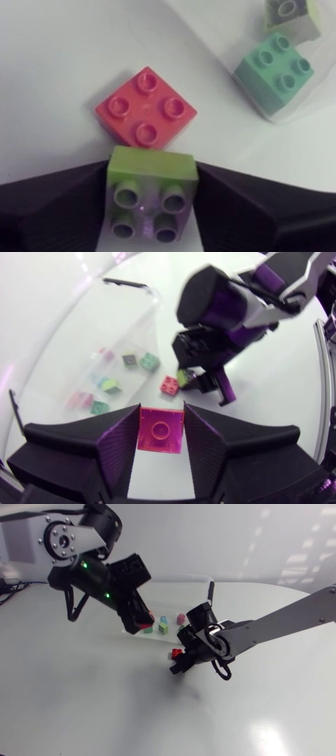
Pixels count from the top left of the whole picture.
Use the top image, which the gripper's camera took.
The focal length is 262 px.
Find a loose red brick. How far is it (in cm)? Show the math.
Position in the image: (146, 108)
Endpoints: (118, 88), (170, 140)
Apparent span = sqrt((170 - 118)**2 + (140 - 88)**2) = 74 px
Physical span ~ 3.1 cm
Distance from the camera = focal length * physical span / apparent span = 262 * 3.1 / 74 = 11.0 cm
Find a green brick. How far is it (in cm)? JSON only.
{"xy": [276, 71], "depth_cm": 11.9}
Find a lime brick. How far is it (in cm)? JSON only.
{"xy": [151, 197], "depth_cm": 11.0}
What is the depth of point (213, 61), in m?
0.14
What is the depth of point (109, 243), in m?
0.10
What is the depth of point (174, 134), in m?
0.11
